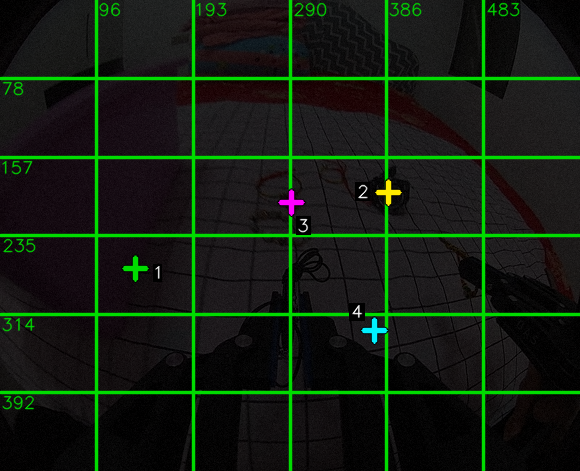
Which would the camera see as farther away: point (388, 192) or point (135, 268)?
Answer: point (388, 192)
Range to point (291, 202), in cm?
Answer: 29.8
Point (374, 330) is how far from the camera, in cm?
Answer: 19.3
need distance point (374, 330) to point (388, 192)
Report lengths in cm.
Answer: 20.4
